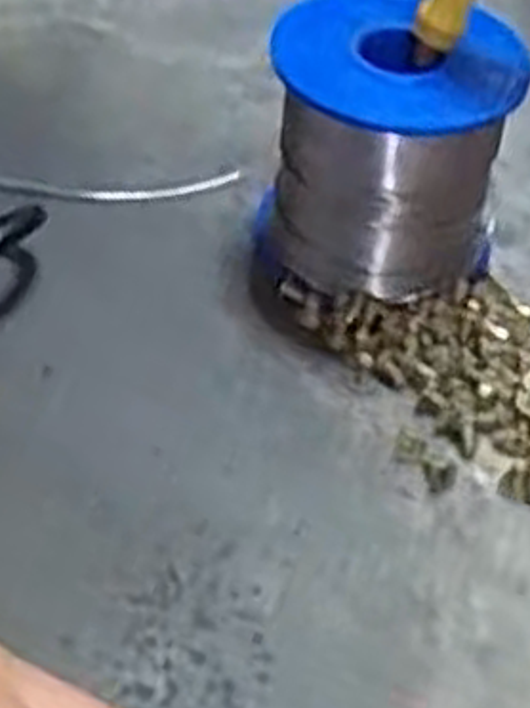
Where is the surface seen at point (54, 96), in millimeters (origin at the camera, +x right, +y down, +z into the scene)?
(-65, -79, 423)

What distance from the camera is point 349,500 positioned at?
0.323 m

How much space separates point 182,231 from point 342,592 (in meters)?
0.125

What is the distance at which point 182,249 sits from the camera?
381 mm

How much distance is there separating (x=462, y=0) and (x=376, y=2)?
0.114ft

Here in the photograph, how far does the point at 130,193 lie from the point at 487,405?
0.395ft

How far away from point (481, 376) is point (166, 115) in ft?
0.458

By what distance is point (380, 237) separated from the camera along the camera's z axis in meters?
0.354

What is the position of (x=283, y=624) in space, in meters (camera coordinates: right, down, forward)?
(0.004, 0.056, 0.297)

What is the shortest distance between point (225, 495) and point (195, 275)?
2.99 inches

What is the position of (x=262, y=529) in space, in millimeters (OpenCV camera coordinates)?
(-1, 39, 314)

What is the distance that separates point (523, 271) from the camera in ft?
1.260

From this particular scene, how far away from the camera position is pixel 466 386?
13.55 inches

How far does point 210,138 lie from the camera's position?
417mm

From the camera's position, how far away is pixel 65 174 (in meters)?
0.392

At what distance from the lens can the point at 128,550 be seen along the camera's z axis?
30.4cm

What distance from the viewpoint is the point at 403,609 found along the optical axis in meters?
0.301

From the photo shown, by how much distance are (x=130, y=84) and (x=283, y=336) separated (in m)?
0.120
